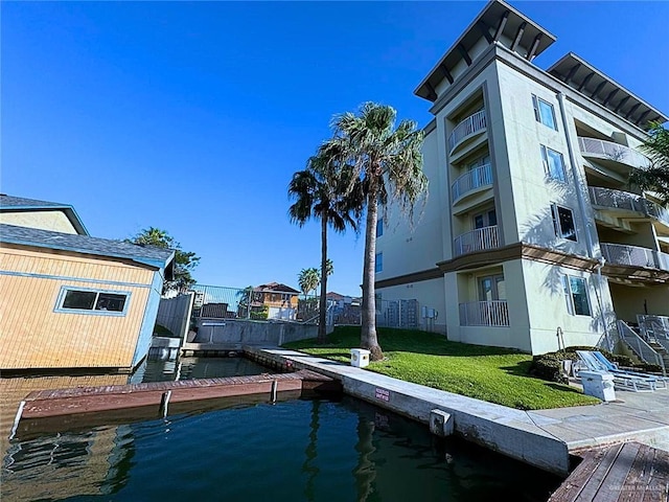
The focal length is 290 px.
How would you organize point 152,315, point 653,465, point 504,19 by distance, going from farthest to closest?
point 504,19 > point 152,315 > point 653,465

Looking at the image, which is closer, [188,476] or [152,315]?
[188,476]

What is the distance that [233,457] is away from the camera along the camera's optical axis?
4.68 m

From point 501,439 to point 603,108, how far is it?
25.0 metres

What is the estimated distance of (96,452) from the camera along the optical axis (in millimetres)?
4570

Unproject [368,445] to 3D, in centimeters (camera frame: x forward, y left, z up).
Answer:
(538, -63, -361)

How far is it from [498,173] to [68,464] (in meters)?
17.2

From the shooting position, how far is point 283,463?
4.54m

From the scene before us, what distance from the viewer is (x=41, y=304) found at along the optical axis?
9.61 meters

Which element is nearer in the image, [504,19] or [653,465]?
[653,465]

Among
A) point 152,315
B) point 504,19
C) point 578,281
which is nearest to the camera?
point 152,315

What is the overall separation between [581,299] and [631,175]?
9.90m

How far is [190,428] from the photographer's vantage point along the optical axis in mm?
5832

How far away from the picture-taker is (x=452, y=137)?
1778 cm

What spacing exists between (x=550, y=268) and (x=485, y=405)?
10.1 m

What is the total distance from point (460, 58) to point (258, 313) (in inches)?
860

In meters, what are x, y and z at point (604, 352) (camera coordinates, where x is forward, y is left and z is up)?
(11.77, -11.00, -4.15)

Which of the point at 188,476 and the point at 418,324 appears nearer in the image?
the point at 188,476

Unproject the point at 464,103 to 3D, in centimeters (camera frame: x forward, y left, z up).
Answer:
(1755, -790, 898)

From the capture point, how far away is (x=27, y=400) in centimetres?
561

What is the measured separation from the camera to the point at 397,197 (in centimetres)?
1274

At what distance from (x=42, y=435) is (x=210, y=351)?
11.6 meters

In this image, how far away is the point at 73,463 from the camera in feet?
13.7
